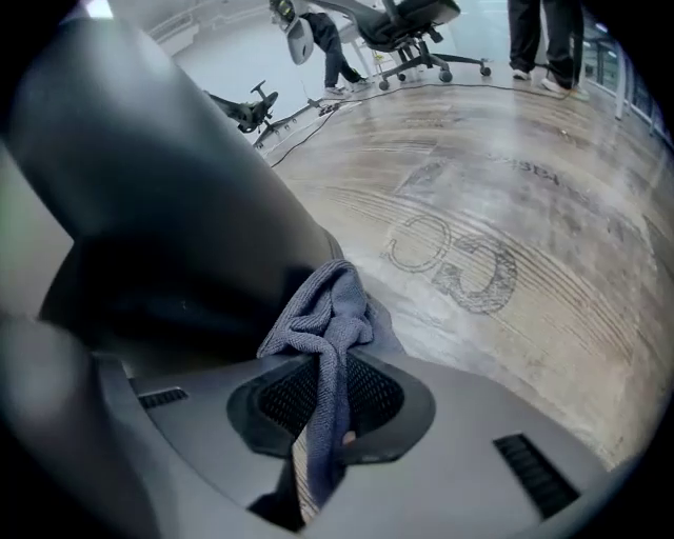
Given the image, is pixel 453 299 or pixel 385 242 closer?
pixel 453 299

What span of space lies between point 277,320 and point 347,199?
178 millimetres

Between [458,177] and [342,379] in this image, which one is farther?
[458,177]

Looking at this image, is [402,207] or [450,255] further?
[402,207]

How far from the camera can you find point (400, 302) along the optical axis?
11.4 centimetres

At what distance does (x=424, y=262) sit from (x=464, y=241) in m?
0.040

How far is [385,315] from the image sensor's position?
112mm

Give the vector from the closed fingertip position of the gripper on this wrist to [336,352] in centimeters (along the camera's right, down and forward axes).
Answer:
(0.8, 0.1, -1.2)

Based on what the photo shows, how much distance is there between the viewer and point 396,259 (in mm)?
133

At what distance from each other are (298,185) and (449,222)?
0.973 feet

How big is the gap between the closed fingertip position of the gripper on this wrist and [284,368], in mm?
40

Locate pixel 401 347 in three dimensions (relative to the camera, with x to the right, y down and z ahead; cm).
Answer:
(4.6, 5.6, 9.9)

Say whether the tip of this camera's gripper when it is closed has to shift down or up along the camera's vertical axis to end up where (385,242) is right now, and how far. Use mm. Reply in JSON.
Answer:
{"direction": "up", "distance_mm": 77}

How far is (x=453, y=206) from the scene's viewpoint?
5.07 inches

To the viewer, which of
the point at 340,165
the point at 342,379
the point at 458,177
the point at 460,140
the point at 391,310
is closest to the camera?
the point at 342,379

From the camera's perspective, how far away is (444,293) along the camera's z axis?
10.1 cm

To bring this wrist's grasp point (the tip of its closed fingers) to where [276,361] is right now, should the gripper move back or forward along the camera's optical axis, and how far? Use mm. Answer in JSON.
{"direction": "back", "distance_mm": 28}

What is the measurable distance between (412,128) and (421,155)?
5.22 inches

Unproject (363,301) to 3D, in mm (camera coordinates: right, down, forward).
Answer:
(21, 24, 110)

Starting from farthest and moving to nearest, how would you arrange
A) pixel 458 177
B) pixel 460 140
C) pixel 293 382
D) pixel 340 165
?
pixel 340 165
pixel 460 140
pixel 458 177
pixel 293 382

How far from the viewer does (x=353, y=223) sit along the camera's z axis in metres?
0.179

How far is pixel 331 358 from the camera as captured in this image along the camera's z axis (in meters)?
0.092

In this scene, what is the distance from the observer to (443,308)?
9.7 cm

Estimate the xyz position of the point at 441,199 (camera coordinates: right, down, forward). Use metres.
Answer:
(0.110, -0.070, 0.139)

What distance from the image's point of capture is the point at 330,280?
0.357ft

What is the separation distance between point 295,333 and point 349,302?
4.1 centimetres

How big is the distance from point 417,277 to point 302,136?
0.884m
